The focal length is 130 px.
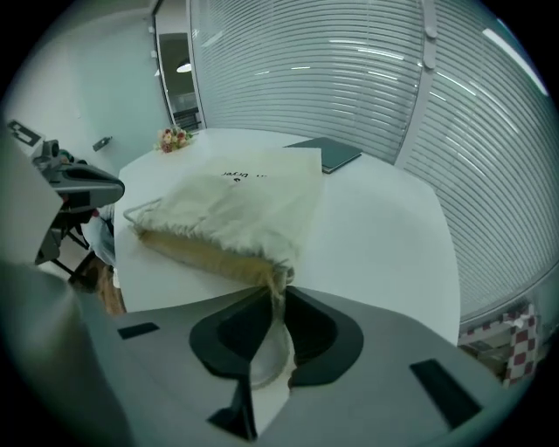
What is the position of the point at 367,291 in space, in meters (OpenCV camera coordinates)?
(0.088, 0.069, 0.110)

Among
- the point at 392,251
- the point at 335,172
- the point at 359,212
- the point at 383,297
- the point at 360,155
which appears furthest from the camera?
the point at 360,155

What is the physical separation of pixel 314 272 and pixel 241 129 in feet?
2.29

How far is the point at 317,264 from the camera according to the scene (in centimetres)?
13.1

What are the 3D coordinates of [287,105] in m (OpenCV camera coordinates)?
(0.028, -0.446, 0.398)

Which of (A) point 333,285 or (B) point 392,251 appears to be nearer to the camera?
(A) point 333,285

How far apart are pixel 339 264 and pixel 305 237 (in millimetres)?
49

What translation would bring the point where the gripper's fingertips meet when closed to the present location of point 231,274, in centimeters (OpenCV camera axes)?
(-4.3, -0.1, 1.7)

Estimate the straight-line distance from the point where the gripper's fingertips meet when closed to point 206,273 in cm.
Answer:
7.5

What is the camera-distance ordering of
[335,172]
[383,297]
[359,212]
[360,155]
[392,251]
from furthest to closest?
1. [360,155]
2. [335,172]
3. [359,212]
4. [392,251]
5. [383,297]

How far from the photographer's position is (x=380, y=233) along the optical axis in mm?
155

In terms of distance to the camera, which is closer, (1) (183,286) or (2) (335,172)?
(1) (183,286)

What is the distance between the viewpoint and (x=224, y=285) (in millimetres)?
120

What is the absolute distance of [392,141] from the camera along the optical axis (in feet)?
0.94

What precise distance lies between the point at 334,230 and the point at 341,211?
0.04 m

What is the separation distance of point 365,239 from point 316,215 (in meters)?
0.07

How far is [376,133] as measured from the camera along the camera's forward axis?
0.30m

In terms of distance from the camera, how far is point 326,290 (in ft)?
0.37

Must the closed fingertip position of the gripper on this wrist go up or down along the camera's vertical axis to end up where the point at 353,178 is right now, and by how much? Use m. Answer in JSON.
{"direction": "up", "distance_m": 0.144}

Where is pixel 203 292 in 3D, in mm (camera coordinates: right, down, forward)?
(-80, 73, 117)

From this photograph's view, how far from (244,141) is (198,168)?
20.2 cm

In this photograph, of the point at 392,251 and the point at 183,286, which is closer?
the point at 183,286

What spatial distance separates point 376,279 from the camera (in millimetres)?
117

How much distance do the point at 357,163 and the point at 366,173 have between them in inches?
1.82

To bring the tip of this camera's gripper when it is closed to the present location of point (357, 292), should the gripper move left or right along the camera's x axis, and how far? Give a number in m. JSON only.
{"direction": "right", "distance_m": 0.083}

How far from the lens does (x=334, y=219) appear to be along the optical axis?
0.17 meters

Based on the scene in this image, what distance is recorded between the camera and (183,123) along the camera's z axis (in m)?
1.35
